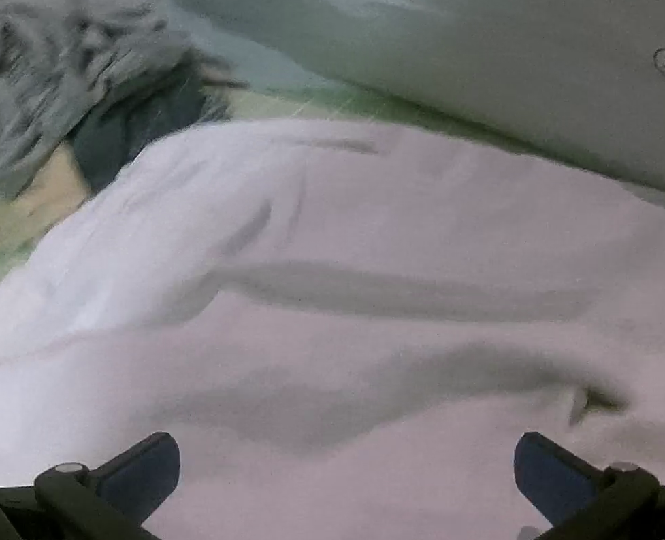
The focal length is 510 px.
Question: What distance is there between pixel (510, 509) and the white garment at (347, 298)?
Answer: 0.152 m

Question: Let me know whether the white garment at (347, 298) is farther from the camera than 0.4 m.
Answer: no

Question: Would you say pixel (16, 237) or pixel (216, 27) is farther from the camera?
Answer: pixel (216, 27)

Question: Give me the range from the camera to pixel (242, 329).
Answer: 0.282 m

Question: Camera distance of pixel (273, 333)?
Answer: 0.279 m

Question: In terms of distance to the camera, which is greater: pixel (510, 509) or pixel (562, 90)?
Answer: pixel (562, 90)

